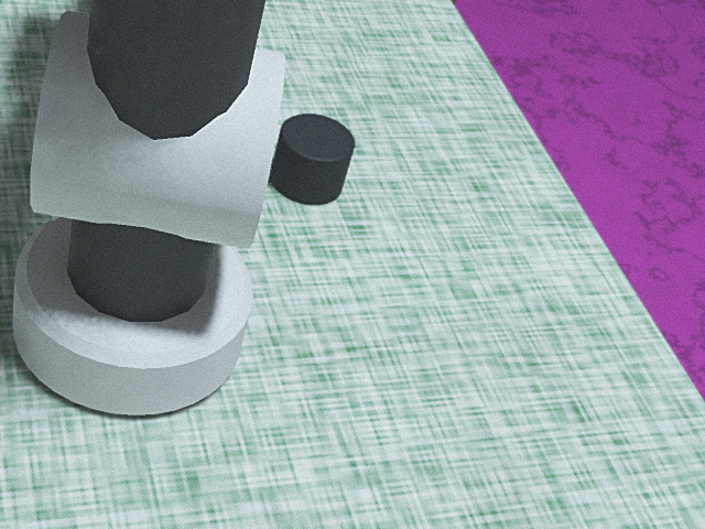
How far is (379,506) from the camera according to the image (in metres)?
0.453

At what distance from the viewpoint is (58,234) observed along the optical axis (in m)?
0.470

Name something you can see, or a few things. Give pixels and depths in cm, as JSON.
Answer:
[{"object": "cylinder", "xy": [312, 159], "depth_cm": 55.5}]

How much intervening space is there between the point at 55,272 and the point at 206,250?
2.43 inches

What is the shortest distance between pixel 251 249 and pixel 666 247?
1.401 m

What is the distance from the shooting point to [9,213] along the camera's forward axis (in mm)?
523

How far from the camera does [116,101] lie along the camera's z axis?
379 mm

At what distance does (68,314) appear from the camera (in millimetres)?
440

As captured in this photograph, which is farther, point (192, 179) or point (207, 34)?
point (192, 179)

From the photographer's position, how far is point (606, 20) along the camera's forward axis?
2340 mm

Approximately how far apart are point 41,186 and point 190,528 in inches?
5.25

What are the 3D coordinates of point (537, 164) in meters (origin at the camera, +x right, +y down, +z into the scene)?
(0.100, -0.054, 0.645)

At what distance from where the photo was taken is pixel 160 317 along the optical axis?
0.447 meters

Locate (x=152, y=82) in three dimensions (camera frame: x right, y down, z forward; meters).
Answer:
(-0.062, -0.057, 0.368)

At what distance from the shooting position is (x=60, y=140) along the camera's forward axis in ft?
1.251

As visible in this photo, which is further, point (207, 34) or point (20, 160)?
point (20, 160)

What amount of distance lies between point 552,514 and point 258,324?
145 millimetres

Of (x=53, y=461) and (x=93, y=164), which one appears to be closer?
(x=93, y=164)
